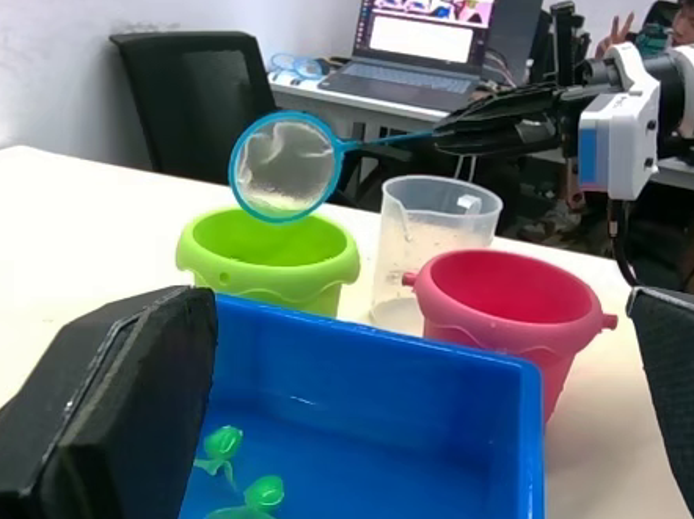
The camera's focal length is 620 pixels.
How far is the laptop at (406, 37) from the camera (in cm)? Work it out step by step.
Actual span: about 31.0 cm
Opposite edges: (355, 28), (483, 51)
Span in pixels = sqrt((483 - 355)^2 + (51 - 28)^2) = 130 px
Distance from the camera = focal length * actual span / span in pixels = 620 * 31.0 / 130 = 147.8 cm
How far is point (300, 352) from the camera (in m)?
0.331
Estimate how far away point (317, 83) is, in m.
1.280
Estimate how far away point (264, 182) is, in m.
0.402
